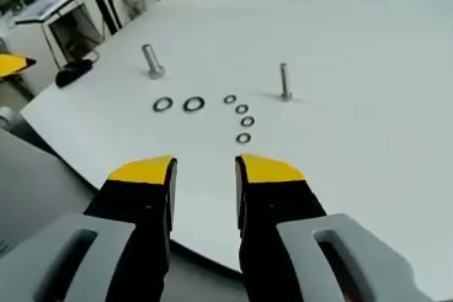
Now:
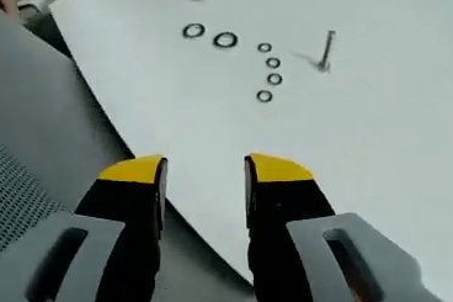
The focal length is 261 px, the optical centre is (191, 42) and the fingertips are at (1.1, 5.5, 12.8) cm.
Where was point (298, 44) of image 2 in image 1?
[258, 85]
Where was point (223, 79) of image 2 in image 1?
[201, 137]
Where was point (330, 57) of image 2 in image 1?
[289, 87]
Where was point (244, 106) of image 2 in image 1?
[227, 152]
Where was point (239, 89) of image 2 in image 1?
[218, 140]
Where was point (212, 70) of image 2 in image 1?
[189, 133]
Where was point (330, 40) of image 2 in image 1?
[284, 71]
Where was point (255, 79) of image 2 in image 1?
[230, 127]
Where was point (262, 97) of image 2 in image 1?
[242, 139]
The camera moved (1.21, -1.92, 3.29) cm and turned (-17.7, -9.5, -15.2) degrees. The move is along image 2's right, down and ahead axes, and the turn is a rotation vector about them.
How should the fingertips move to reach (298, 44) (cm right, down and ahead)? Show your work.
Same point in image 1: (258, 85)
Lens distortion: too large to triangulate
Estimated depth ≈ 34.8 cm
Right of the camera ≈ 15.2 cm
Down from the camera ≈ 0.4 cm
Offset = (right, down, depth) - fingertips = (15.2, 0.4, 34.8) - (1.1, 5.5, 12.8) = (14.1, -5.1, 22.0) cm
Between the fingers? no
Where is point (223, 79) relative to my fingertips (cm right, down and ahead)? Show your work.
Same point in image 1: (201, 137)
Lens distortion: too large to triangulate
Estimated depth ≈ 32.6 cm
Right of the camera = (x - centre x) · depth / focal length = (223 - 191) · 32.6 / 261 = 4.0 cm
Down from the camera = (y - centre y) · depth / focal length = (79 - 42) · 32.6 / 261 = 4.6 cm
Offset = (right, down, depth) - fingertips = (4.0, 4.6, 32.6) - (1.1, 5.5, 12.8) = (2.9, -0.9, 19.8) cm
Between the fingers? no
